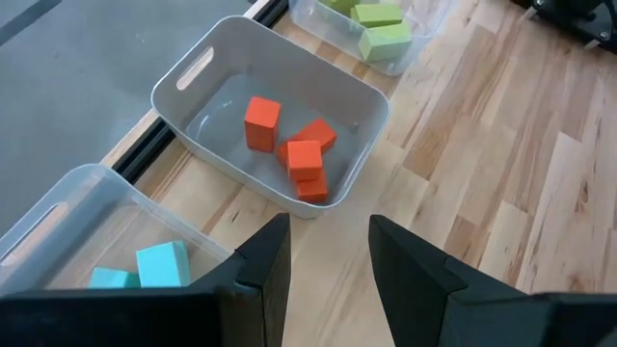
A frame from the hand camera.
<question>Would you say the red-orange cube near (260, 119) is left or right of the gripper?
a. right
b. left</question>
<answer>b.</answer>
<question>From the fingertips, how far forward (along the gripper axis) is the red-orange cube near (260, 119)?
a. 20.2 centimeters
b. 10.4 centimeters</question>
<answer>a.</answer>
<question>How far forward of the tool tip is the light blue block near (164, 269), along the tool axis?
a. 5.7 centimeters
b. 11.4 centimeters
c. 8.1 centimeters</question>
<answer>b.</answer>
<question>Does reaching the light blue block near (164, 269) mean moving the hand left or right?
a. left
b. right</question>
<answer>a.</answer>
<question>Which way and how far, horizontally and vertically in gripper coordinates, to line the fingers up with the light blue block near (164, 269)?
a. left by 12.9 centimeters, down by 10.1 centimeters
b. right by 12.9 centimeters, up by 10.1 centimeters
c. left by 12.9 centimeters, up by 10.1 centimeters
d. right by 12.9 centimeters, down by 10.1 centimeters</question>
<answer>a.</answer>
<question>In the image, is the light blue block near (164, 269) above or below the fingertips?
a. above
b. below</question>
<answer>b.</answer>
